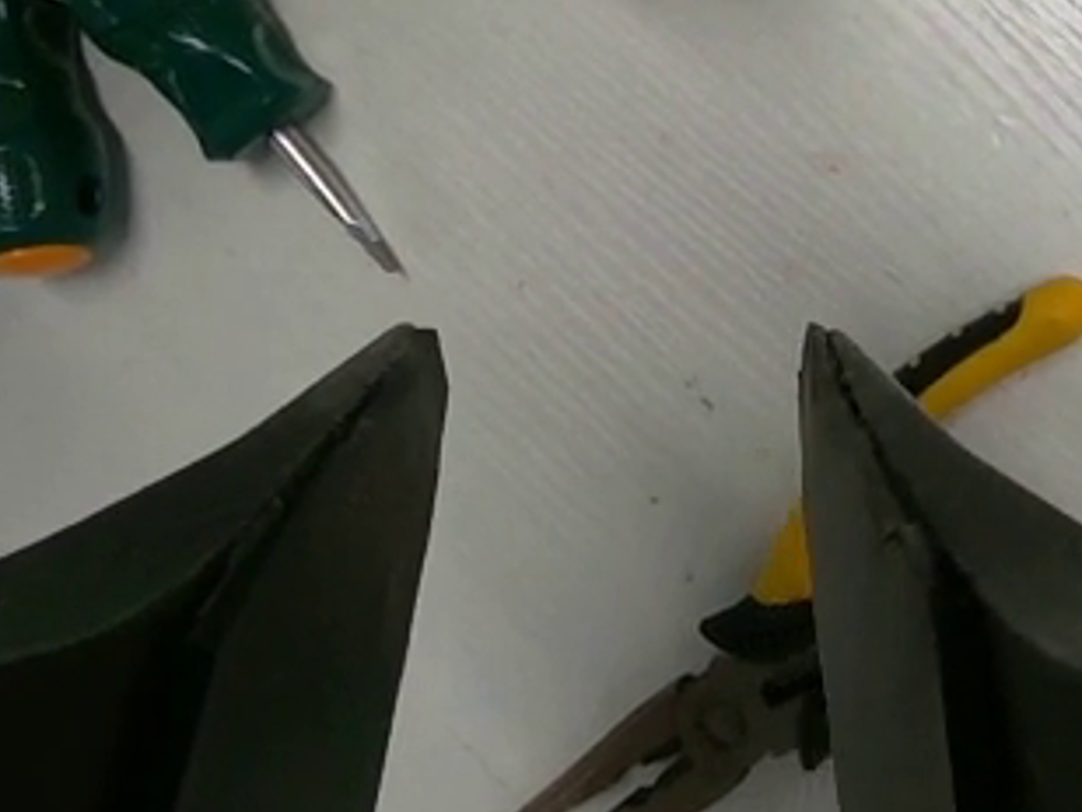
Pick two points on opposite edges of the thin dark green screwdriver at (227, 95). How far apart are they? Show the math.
Real span ≈ 2.8 cm
Opposite edges: (193, 130), (289, 34)
Span in pixels = √((289 − 193)² + (130 − 34)²) = 136 px
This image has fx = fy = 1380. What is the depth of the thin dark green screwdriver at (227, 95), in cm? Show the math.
Depth = focal length × real span / span in pixels = 1380 × 2.8 / 136 = 28.4 cm
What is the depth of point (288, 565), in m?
0.09
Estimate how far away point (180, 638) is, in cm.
7.4
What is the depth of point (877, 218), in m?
0.26
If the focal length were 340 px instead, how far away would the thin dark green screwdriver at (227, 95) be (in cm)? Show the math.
Depth = focal length × real span / span in pixels = 340 × 2.8 / 136 = 7.0 cm
